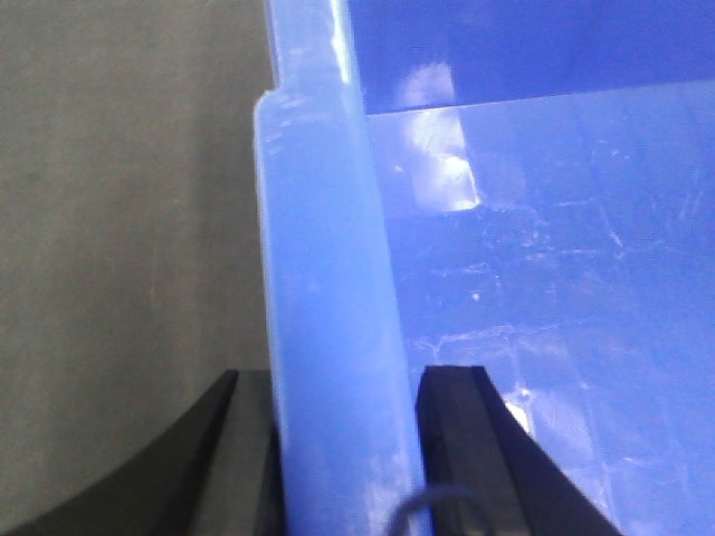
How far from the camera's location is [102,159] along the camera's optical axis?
53.6cm

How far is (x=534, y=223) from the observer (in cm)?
28.3

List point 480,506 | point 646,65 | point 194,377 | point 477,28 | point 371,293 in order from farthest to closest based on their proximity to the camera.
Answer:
point 194,377 > point 646,65 > point 477,28 > point 371,293 > point 480,506

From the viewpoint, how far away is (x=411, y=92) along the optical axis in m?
0.287

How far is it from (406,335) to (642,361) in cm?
11.2

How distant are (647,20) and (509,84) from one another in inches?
2.59

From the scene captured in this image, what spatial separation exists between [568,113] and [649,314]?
11.3cm

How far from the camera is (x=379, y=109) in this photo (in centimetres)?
29.9

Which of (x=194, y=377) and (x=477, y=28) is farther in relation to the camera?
(x=194, y=377)

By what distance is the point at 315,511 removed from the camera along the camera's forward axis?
80mm

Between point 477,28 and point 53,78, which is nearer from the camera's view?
point 477,28

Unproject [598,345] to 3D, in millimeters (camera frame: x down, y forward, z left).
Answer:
(47, 263, -120)

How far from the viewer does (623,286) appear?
274mm

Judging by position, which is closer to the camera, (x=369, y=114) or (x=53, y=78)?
(x=369, y=114)

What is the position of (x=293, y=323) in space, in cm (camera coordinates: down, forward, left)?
(1.3, 9.0, 0.8)

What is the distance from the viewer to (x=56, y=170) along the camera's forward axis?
52.9 cm

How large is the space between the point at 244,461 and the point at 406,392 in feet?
0.087

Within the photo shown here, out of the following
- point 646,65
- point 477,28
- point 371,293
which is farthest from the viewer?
point 646,65

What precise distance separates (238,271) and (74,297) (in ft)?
0.453

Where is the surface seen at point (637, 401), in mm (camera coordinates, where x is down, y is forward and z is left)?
(71, 254, -133)

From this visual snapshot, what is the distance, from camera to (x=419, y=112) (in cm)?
30.1

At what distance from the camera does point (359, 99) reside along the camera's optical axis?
11.6cm
